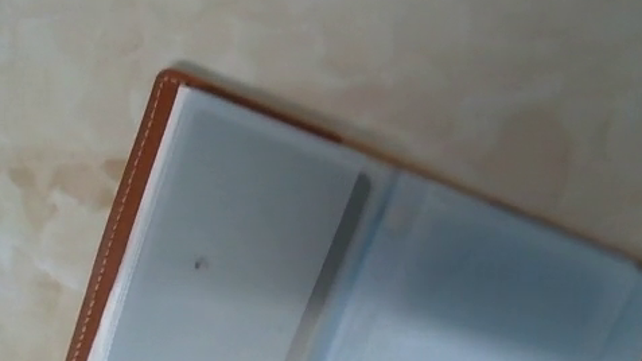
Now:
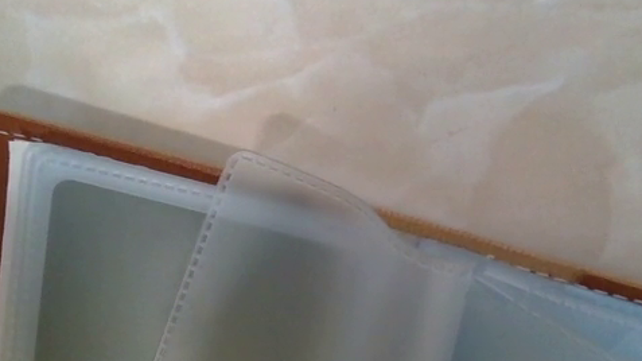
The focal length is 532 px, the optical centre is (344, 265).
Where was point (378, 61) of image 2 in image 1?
[439, 70]
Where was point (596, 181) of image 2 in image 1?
[561, 156]
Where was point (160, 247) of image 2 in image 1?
[294, 162]
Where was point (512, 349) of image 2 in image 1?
[494, 247]
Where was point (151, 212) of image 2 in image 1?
[291, 141]
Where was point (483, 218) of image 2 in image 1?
[490, 171]
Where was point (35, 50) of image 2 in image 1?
[235, 40]
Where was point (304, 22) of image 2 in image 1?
[398, 42]
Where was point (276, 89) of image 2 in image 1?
[375, 79]
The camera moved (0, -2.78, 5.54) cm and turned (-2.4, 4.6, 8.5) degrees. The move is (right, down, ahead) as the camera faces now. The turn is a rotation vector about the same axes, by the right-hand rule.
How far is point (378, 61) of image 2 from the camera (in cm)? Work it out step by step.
In image 1: (439, 70)
Lens distortion: small
Without the rotation = (439, 70) rotated by (2.4, -4.6, -8.5) degrees = (365, 37)
Shift in y = 37 − 61 = -24 px
Pixels from centre = 37 − 265 = -228 px
Depth = (focal length × move down − pixels from centre × move ahead) ÷ shift = (532 × (-2.78) − (-228) × 5.54) ÷ (-24) = (-1478.96 − (-1263.12)) ÷ (-24) = -215.84 ÷ (-24) = 9.0 cm
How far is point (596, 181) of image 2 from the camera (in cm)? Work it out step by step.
In image 1: (561, 156)
Lens distortion: small
Without the rotation = (561, 156) rotated by (2.4, -4.6, -8.5) degrees = (495, 109)
Shift in x = 495 − 596 = -101 px
Pixels from centre = 495 − 344 = 151 px
Depth = (focal length × move right − pixels from centre × move ahead) ÷ shift = (532 × 0 − 151 × 5.54) ÷ (-101) = (0 − 836.54) ÷ (-101) = -836.54 ÷ (-101) = 8.3 cm
